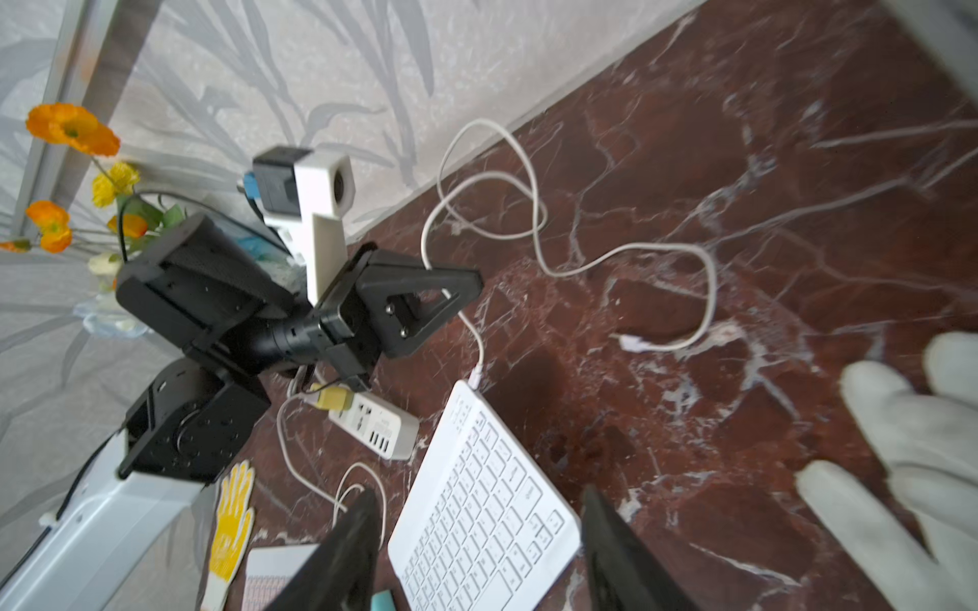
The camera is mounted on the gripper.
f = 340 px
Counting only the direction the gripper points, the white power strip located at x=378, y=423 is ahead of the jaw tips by 0.27 m.
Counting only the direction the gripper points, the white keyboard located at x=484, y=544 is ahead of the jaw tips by 0.11 m.
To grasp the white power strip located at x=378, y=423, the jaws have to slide left.
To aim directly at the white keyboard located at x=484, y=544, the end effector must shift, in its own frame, down.
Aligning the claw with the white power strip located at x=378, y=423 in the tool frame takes 0.13 m to the left and 0.23 m down.
